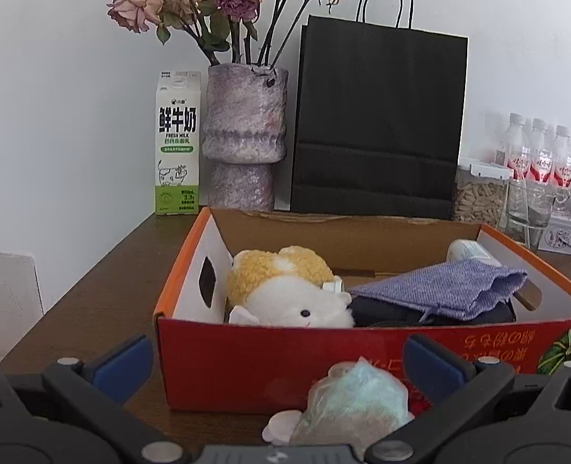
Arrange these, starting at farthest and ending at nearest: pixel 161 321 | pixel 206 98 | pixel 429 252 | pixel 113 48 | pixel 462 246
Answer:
pixel 113 48
pixel 206 98
pixel 429 252
pixel 462 246
pixel 161 321

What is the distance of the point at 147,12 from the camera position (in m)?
0.425

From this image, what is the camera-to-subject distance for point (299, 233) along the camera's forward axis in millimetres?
428

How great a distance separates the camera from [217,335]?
202 mm

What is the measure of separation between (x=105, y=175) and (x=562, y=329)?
2.467 feet

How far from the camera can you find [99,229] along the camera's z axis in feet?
2.437

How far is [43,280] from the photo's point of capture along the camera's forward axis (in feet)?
2.580

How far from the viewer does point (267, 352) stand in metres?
0.207

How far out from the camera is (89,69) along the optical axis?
2.108ft

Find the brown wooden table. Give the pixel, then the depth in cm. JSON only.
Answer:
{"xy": [98, 288], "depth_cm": 37.1}

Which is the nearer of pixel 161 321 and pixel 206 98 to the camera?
pixel 161 321

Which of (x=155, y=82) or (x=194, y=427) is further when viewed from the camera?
(x=155, y=82)

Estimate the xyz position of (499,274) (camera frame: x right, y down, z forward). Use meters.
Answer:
(0.156, 0.030, 0.256)

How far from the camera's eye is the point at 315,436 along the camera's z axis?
17.2cm

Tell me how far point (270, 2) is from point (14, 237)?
2.430 ft

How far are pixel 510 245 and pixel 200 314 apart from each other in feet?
1.068

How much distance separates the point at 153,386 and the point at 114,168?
1.849 ft

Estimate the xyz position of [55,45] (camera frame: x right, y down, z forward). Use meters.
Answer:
(-0.457, -0.377, 0.624)
